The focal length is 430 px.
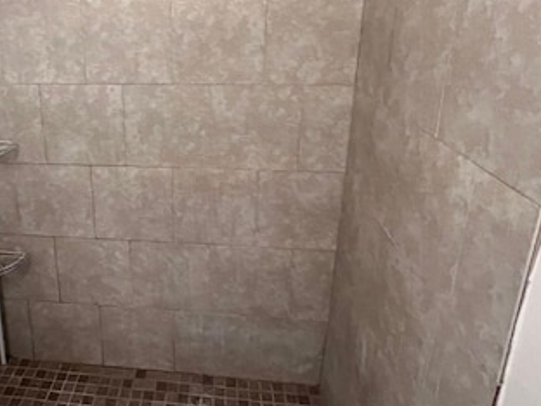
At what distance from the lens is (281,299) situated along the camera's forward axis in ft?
5.95

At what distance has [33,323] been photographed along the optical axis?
1783 mm

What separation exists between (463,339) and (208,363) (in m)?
1.24

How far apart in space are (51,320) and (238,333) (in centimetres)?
80

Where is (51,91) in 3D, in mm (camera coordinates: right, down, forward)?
(-789, -397, 1368)

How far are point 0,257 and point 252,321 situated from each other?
105cm

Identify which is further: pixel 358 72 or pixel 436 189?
pixel 358 72

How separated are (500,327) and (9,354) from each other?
6.16 feet

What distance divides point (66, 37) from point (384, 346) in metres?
1.33

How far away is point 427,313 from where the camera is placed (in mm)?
1052

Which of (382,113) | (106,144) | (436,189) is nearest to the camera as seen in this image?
(436,189)

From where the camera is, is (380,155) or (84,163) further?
(84,163)

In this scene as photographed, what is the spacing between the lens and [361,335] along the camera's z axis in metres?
1.45

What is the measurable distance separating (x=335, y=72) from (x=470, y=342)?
881mm

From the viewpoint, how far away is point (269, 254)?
172 cm

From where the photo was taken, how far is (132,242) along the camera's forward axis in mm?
1653

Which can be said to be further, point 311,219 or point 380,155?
point 311,219

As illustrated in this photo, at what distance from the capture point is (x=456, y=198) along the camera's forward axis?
914 millimetres

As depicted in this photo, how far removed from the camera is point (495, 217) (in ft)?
2.68

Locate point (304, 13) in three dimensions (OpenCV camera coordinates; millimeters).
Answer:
(104, -619, 1371)

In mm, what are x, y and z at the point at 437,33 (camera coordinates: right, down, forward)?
(330, -356, 944)

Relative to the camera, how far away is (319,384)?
1.99 metres

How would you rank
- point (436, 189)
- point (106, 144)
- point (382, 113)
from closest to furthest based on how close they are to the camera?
point (436, 189) → point (382, 113) → point (106, 144)
